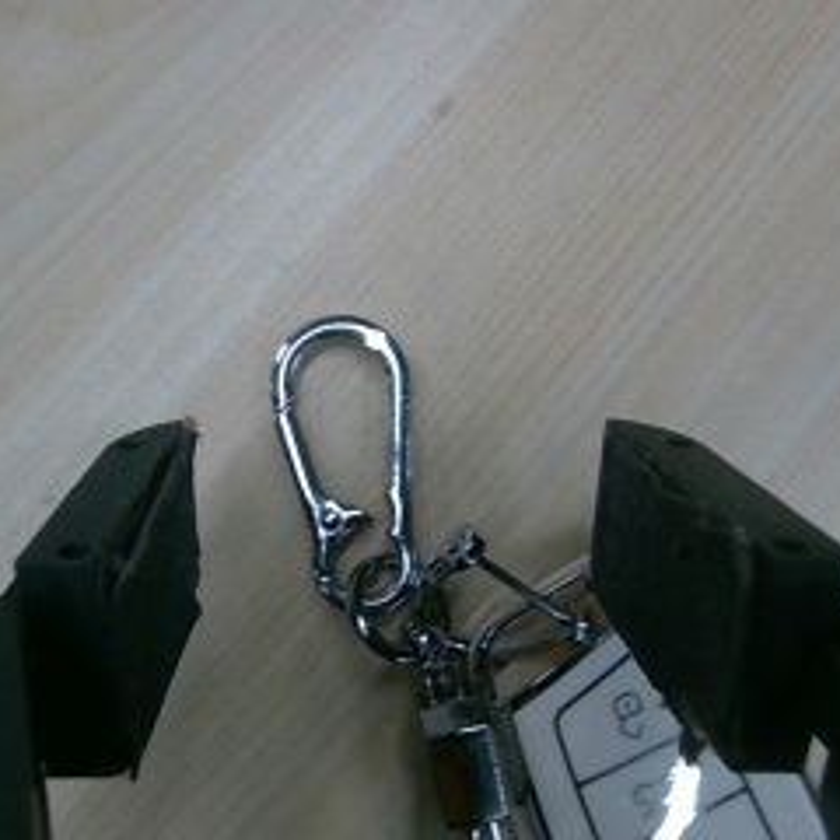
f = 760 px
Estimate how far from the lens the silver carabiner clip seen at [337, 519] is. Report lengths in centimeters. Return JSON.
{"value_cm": 11.8}
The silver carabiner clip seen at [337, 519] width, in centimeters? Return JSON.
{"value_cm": 1.8}
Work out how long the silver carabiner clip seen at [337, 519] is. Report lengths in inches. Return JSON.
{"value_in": 1.8}
